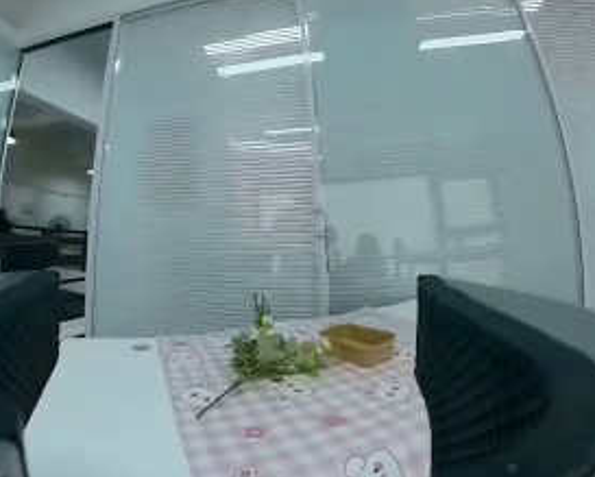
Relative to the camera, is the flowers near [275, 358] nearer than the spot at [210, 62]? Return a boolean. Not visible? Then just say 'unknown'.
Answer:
true
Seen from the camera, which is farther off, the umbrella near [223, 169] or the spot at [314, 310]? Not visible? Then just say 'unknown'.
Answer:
unknown
